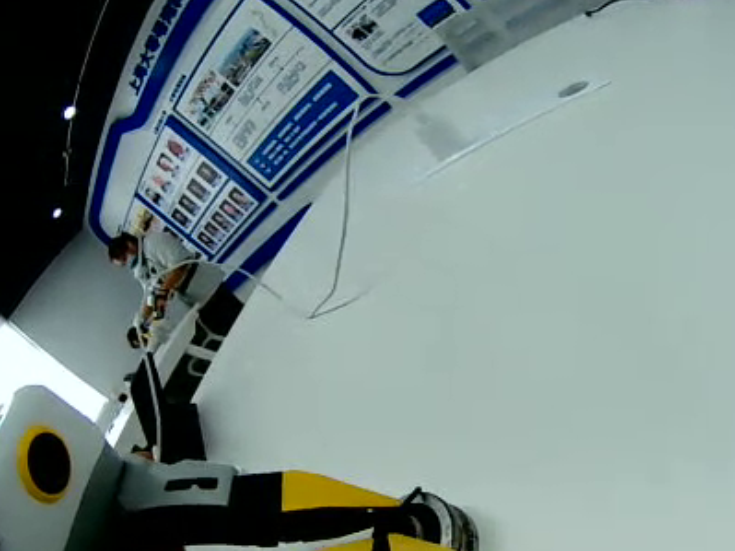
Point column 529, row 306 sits 19.2 cm from the camera.
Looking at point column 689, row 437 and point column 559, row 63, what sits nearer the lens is point column 689, row 437.
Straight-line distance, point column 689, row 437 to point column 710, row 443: 0.8 cm.
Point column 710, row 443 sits 8.0 cm from the camera.
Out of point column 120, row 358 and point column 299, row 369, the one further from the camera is point column 120, row 358.
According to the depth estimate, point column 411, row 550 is 7.9 cm from the camera.
